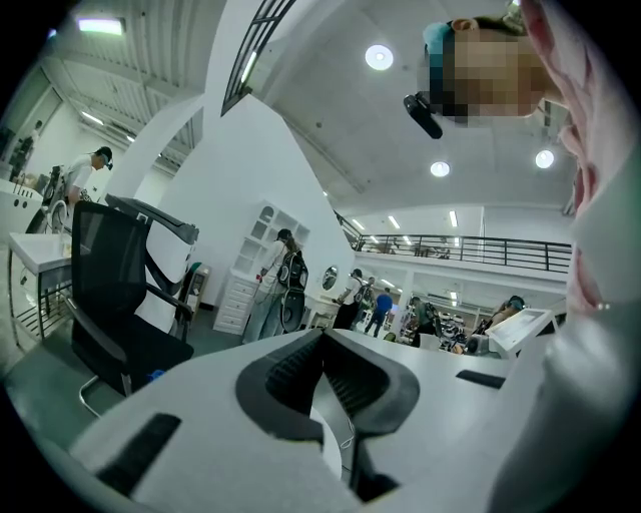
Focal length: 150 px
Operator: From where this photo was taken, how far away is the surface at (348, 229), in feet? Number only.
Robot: 20.7
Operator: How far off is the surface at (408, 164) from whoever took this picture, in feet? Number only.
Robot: 14.6
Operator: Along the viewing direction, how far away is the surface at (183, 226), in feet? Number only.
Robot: 2.6
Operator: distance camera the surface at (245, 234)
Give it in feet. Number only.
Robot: 6.5
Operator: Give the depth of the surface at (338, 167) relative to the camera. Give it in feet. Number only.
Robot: 19.5
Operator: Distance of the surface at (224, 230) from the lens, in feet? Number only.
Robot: 6.4
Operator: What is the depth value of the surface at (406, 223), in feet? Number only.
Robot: 22.1
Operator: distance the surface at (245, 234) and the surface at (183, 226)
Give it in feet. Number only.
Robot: 4.0
